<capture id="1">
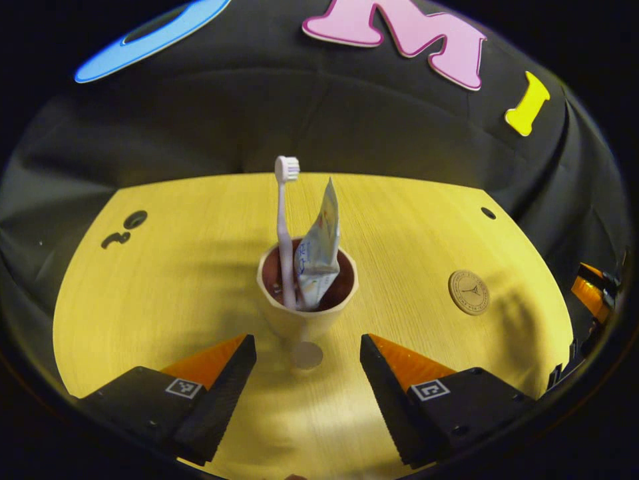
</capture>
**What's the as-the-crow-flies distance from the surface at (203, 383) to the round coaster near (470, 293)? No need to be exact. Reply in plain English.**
The distance separating the surface at (203, 383) and the round coaster near (470, 293) is roughly 36 cm.

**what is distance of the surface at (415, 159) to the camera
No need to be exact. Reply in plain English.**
The camera is separated from the surface at (415, 159) by 41 cm.

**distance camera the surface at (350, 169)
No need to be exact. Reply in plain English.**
The camera's distance to the surface at (350, 169) comes out to 42 cm.

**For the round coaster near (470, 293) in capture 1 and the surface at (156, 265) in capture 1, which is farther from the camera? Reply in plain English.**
In terms of distance to the camera, between the round coaster near (470, 293) in capture 1 and the surface at (156, 265) in capture 1 the larger belongs to the round coaster near (470, 293) in capture 1.

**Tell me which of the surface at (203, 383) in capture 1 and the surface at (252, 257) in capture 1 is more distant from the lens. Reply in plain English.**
Measured from the camera, the farther of the surface at (203, 383) in capture 1 and the surface at (252, 257) in capture 1 is the surface at (252, 257) in capture 1.

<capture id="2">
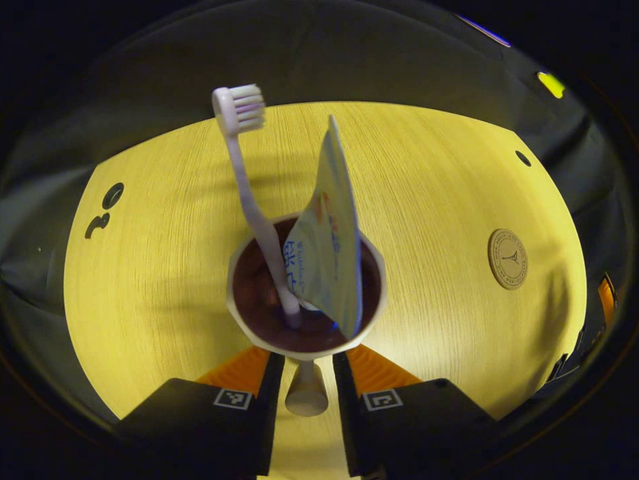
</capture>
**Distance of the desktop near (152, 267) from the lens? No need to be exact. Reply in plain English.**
Relative to the camera, the desktop near (152, 267) sits at a depth of 19 cm.

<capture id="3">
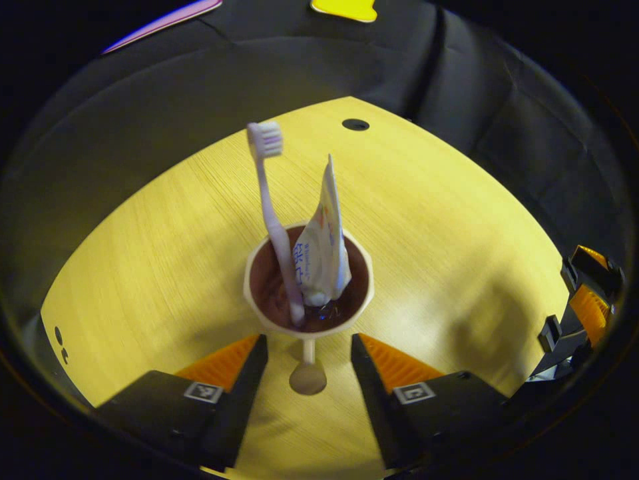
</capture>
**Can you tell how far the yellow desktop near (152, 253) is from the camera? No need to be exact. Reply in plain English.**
Seen from the camera, the yellow desktop near (152, 253) lies at a depth of 22 cm.

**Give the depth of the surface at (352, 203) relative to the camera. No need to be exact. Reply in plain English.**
The surface at (352, 203) lies at roughly 26 cm from the camera.

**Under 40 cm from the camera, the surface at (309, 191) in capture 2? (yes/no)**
yes

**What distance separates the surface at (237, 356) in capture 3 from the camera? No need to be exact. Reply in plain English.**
The surface at (237, 356) in capture 3 is at a depth of 10 cm.

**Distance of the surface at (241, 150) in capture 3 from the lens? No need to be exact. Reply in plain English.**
The surface at (241, 150) in capture 3 lies at roughly 31 cm from the camera.

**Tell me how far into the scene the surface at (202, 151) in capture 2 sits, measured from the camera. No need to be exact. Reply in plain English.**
The depth of the surface at (202, 151) in capture 2 is 25 cm.

